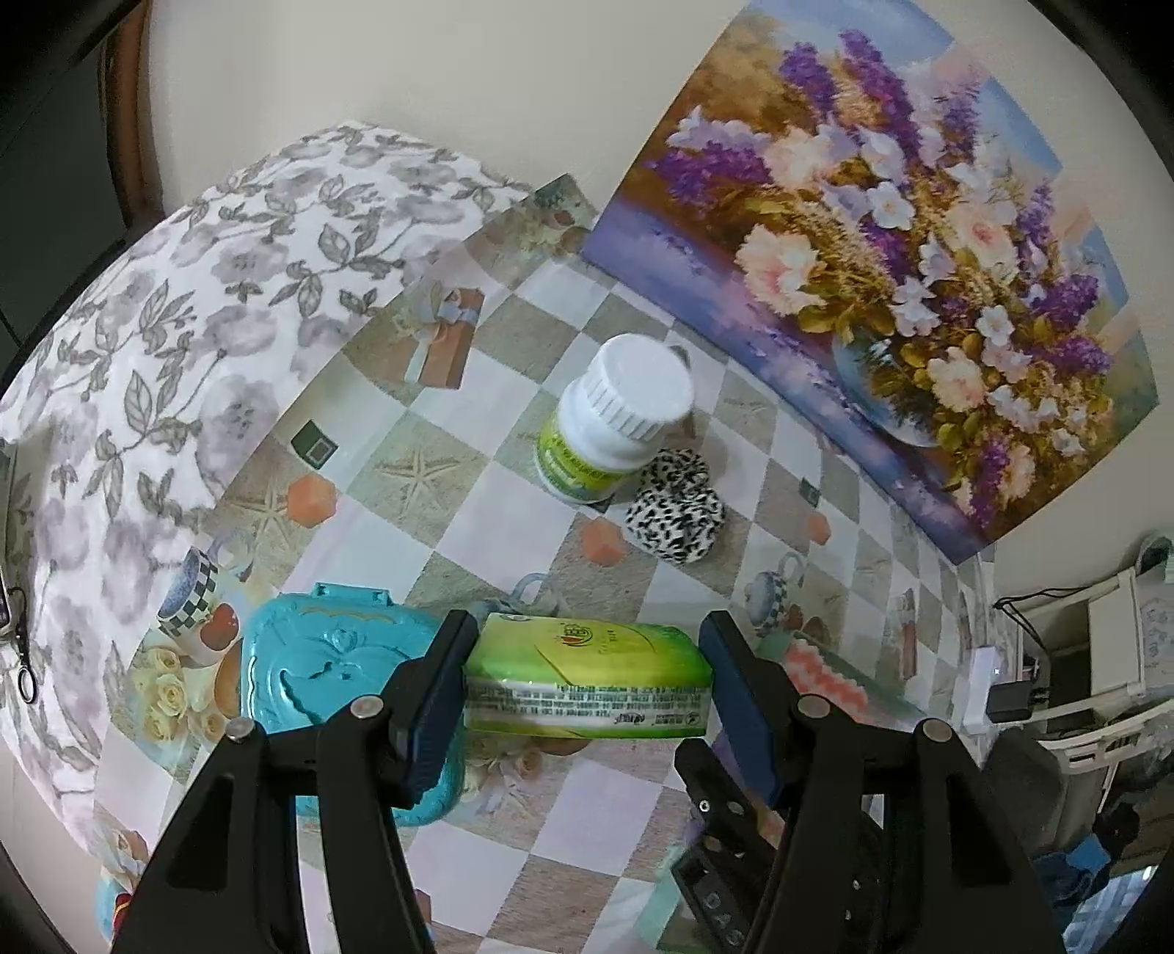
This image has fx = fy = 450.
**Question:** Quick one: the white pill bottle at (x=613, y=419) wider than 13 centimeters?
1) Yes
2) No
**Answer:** 2) No

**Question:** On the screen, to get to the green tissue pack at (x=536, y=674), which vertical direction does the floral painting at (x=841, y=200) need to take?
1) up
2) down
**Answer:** 2) down

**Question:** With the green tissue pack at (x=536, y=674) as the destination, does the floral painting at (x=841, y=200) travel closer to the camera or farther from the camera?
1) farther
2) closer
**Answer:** 2) closer

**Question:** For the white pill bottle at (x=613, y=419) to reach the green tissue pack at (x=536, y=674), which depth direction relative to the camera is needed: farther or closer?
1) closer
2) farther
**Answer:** 1) closer

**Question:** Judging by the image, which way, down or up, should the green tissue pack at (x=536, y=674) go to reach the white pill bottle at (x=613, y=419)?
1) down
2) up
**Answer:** 2) up

